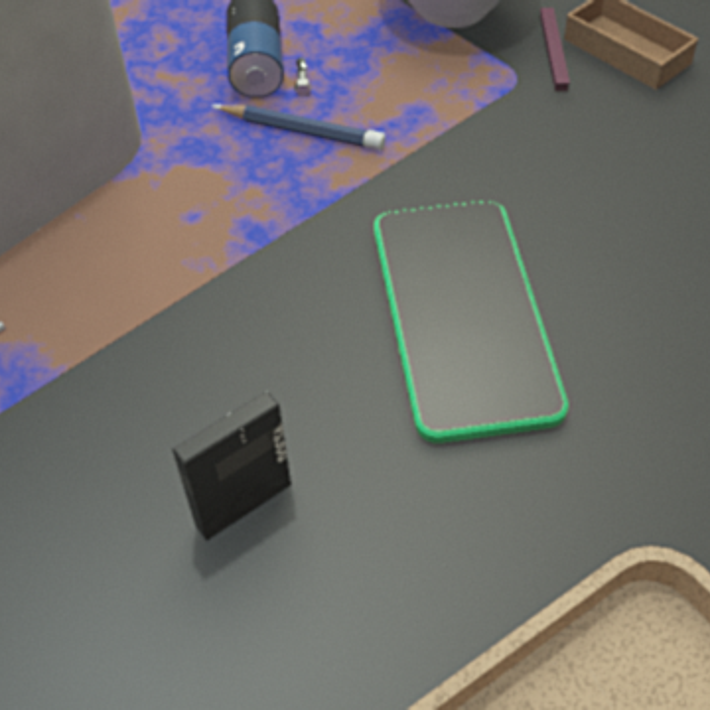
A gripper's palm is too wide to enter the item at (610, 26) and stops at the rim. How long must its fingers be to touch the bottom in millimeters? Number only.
16
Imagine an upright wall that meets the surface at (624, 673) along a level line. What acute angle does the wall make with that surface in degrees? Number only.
90
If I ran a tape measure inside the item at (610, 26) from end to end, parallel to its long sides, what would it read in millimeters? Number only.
68
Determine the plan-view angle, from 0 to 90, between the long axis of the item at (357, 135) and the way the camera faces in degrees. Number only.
68
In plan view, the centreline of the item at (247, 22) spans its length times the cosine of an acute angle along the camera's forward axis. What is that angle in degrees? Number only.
3
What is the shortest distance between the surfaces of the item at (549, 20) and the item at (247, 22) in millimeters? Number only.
161
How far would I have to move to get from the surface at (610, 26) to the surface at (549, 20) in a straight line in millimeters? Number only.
40
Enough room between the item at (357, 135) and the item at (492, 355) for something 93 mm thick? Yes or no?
no
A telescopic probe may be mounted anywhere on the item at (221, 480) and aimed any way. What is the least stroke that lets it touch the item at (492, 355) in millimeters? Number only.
62
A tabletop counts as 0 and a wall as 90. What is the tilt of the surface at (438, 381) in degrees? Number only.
0
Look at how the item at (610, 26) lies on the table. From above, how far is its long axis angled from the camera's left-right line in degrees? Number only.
47
